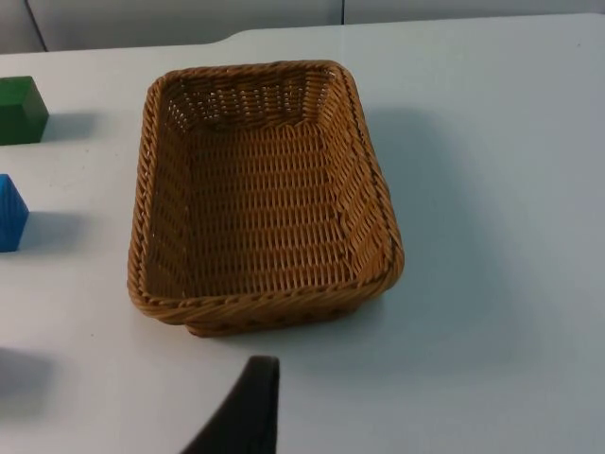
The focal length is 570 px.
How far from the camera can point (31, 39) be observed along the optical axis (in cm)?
78.2

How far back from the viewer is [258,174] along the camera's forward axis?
56.1 centimetres

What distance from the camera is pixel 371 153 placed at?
0.48 m

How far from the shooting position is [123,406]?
1.351ft

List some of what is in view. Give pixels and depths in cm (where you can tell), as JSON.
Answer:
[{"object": "basket", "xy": [156, 218], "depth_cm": 45.1}, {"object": "blue cube", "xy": [10, 213]}, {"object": "green cube", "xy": [21, 108], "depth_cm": 57.8}]

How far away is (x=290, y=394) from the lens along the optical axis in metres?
0.41

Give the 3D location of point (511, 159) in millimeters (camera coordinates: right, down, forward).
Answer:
(208, -83, 573)

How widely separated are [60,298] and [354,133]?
28.3 cm

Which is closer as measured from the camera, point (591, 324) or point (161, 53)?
point (591, 324)

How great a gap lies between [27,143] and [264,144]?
0.816ft

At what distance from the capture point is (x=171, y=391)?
0.42 m

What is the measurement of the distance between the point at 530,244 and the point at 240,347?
0.864ft

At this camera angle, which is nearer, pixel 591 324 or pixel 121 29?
pixel 591 324

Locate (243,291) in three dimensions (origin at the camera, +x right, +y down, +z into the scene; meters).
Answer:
(-0.047, 0.039, 0.468)

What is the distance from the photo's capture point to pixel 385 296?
0.47m

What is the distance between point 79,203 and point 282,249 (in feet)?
0.67

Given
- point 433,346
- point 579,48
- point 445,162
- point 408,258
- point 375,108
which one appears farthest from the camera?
point 579,48

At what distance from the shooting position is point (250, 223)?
51.8 cm
